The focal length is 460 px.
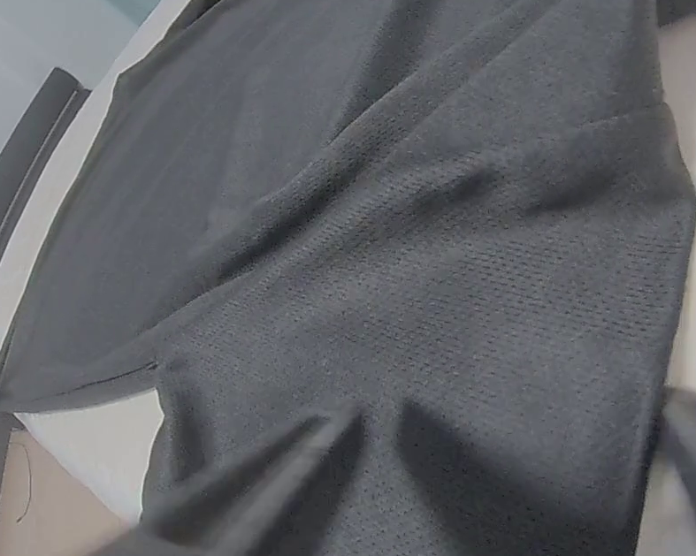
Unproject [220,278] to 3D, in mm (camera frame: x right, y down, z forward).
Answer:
(-57, 1, 213)

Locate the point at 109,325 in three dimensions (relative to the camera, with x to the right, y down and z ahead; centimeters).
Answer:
(-13.8, 3.1, 26.9)

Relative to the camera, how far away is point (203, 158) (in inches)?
10.27

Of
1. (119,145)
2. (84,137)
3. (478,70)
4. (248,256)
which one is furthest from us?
(84,137)

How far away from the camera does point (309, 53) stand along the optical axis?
8.67 inches

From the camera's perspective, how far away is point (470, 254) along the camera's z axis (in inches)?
5.51

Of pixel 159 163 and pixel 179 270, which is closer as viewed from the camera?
pixel 179 270

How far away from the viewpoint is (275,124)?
21.4 centimetres

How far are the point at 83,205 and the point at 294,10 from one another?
11.86 inches

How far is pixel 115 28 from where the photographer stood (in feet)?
7.510

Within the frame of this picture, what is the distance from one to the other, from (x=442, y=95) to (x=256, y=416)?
13.5 centimetres

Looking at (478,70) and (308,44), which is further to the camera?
(308,44)

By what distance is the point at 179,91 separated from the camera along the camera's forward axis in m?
0.363

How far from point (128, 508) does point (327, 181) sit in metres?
0.168

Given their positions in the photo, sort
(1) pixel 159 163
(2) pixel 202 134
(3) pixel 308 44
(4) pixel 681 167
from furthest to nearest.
(1) pixel 159 163 → (2) pixel 202 134 → (3) pixel 308 44 → (4) pixel 681 167

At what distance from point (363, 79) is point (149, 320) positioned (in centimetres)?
17.2

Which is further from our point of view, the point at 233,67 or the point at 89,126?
the point at 89,126

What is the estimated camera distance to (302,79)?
0.213 meters

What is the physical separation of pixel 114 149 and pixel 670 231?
19.21 inches

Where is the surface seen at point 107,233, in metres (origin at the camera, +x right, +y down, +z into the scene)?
(-0.179, -0.026, 0.338)

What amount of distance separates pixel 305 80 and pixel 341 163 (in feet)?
0.222

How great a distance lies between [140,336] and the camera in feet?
0.849

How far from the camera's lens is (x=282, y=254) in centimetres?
19.0
